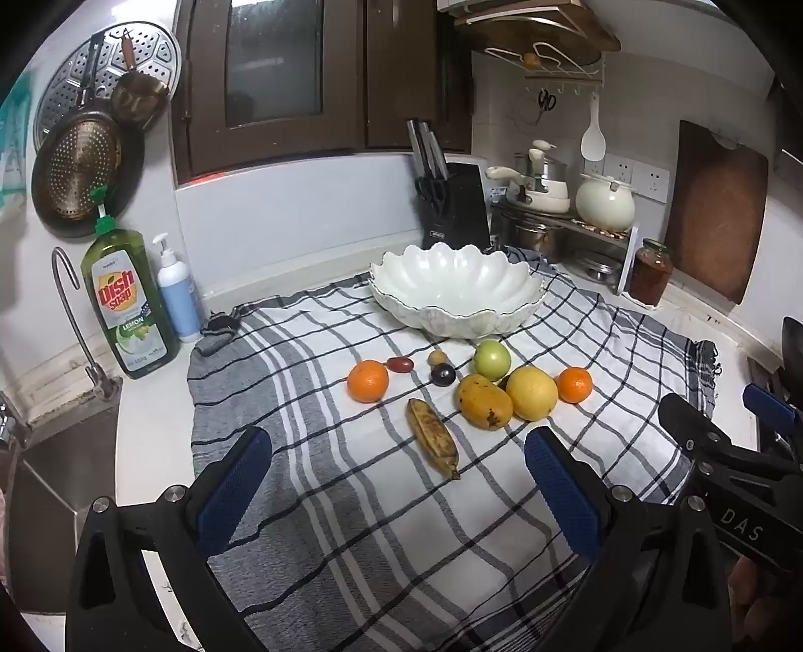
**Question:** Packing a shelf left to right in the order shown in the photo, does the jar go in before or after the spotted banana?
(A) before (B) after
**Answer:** (B)

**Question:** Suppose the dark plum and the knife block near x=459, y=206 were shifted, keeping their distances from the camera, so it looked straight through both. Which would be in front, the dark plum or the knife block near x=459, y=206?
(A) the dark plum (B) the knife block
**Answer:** (A)

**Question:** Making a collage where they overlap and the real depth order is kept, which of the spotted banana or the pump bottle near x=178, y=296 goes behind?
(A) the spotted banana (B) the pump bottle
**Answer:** (B)

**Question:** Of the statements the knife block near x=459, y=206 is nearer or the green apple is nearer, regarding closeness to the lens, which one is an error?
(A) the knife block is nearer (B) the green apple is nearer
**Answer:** (A)

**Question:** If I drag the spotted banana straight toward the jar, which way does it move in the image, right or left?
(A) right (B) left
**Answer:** (A)

